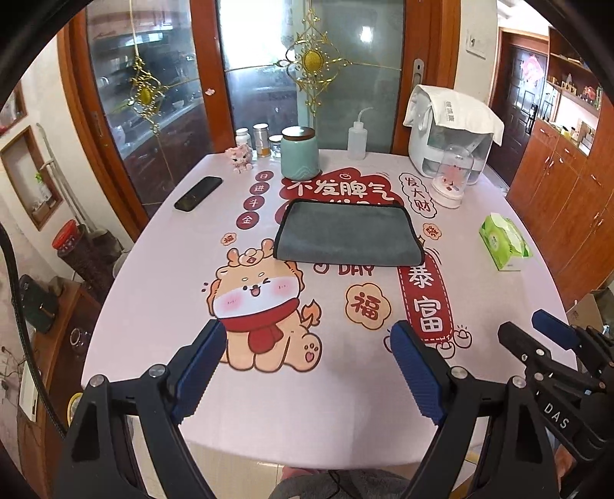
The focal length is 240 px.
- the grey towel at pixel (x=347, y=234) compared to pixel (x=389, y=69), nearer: grey towel at pixel (x=347, y=234)
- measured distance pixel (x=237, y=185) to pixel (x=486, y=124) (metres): 0.78
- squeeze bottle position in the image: (x=357, y=138)
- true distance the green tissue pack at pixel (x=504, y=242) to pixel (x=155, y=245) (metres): 0.84
